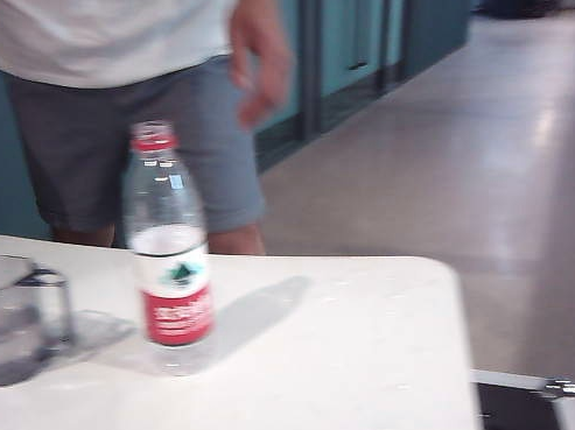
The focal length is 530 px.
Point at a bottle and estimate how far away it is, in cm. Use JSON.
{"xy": [163, 217], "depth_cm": 42.6}
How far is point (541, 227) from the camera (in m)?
2.244
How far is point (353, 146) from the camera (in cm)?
346.7
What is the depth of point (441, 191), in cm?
266.6
